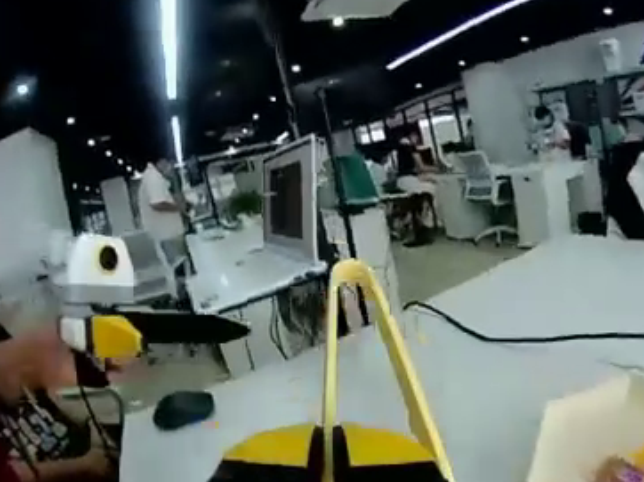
Euclidean the spot at (112, 208)–the spot at (523, 116) (meters) ... 6.22
the spot at (523, 116) depth beyond the spot at (77, 313) (meters) ... 4.50
the spot at (587, 96) range from camera (meters) ... 2.73
the spot at (579, 152) camera range (meters) ... 3.72
true distance the spot at (587, 96) to the spot at (77, 313) (meters) ... 3.96
distance from camera to the spot at (543, 50) (meters) ... 4.20
